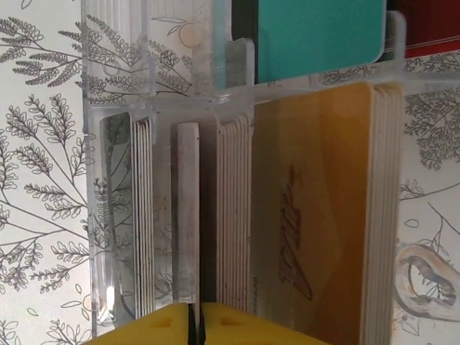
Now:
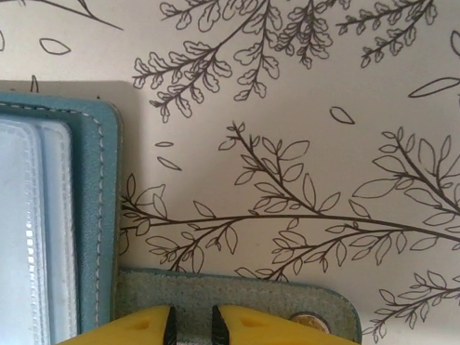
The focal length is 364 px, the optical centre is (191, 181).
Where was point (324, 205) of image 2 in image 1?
out of view
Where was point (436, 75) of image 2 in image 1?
[71, 300]
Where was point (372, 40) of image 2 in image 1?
[44, 283]
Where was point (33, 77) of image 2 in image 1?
out of view
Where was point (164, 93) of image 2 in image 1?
out of view
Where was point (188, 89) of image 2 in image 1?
out of view
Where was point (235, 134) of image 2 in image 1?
out of view
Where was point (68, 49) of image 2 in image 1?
out of view
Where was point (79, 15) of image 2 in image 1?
out of view
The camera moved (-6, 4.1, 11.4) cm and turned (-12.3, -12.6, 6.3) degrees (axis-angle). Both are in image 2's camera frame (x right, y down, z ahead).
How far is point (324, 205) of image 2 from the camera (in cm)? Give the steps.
Same point in image 1: out of view, so can't triangulate
Depth by eye ~ 8.0 cm
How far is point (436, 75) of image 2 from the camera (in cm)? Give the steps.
Same point in image 1: (71, 300)
Lens distortion: small
With the camera's turn undone = (71, 300) rotated by (12.3, 12.6, -6.3) degrees = (167, 222)
Disparity in x = 167 - 436 = -269 px
Pixels from centre = 167 - 191 = -24 px
Depth = (focal length * move right - pixels from centre * move ahead) / disparity = (364 * (-6) - (-24) * 11.4) / (-269) = (-2184 - (-273.6)) / (-269) = -1910.4 / (-269) = 7.1 cm
